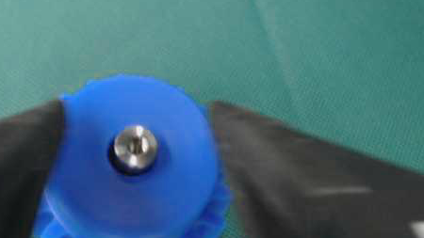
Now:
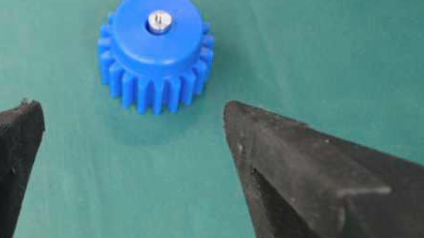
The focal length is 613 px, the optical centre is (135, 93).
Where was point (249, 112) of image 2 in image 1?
on the gripper
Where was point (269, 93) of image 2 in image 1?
out of view
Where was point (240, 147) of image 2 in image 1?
on the gripper
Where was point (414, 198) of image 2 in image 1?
on the gripper
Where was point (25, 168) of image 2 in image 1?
on the gripper
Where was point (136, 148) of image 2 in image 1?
out of view
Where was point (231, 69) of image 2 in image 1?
hidden
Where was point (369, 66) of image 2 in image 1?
out of view
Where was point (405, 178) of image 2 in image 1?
on the gripper
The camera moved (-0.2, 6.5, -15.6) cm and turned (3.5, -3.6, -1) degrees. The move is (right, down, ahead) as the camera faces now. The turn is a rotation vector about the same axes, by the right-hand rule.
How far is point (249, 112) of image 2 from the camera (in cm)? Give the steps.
In image 1: it moves with the camera, so can't triangulate
Depth ~ 13.7 cm
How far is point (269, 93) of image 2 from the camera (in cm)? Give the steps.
In image 1: out of view, so can't triangulate
Depth ~ 35.7 cm
